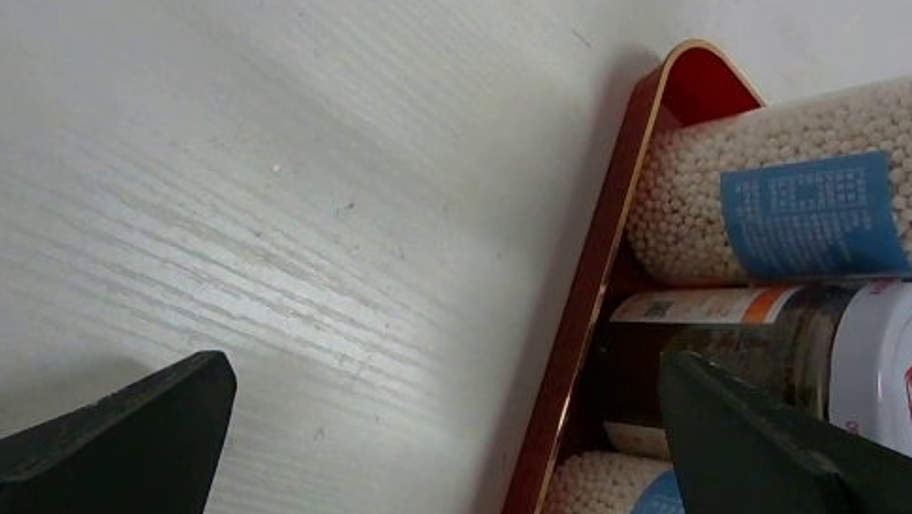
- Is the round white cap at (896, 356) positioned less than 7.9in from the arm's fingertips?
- Yes
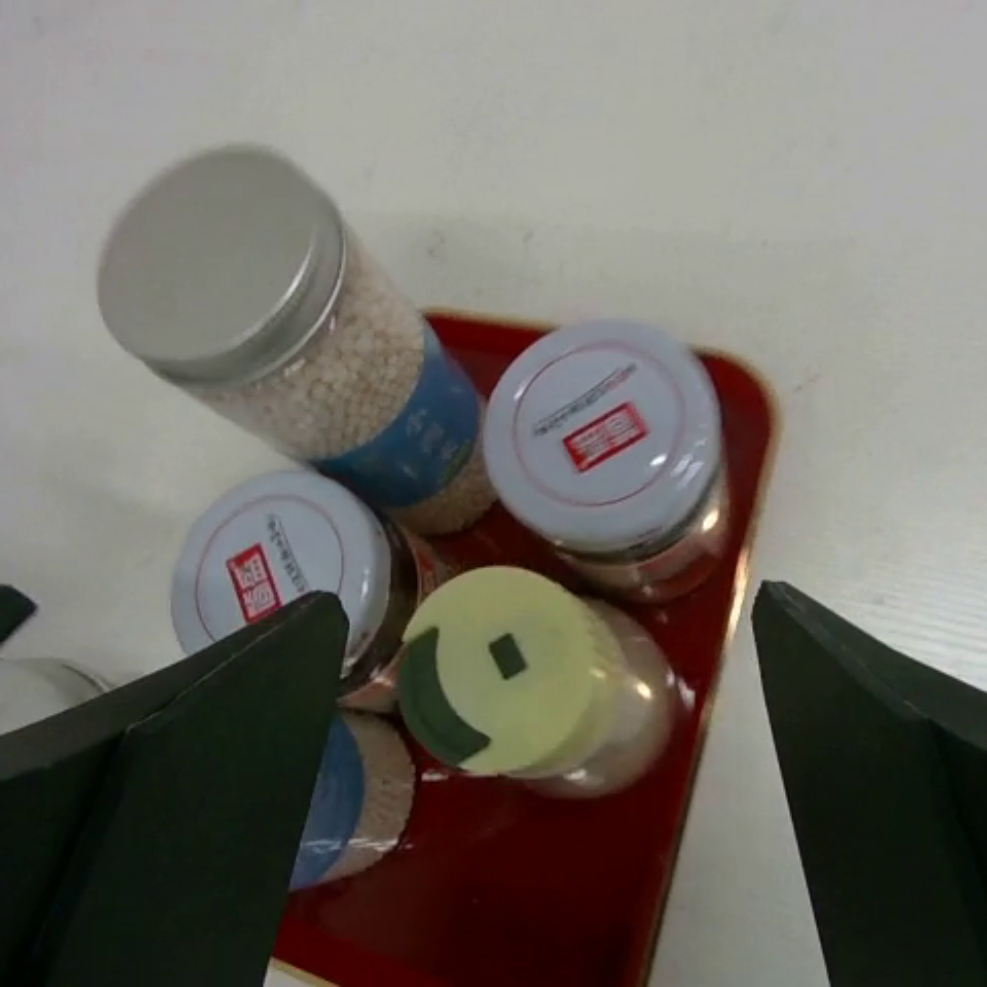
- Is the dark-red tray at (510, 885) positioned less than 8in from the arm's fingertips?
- Yes
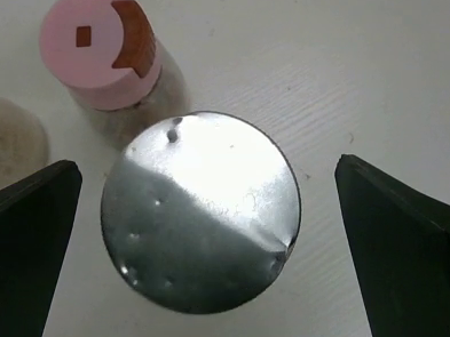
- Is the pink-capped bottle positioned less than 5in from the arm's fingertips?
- Yes
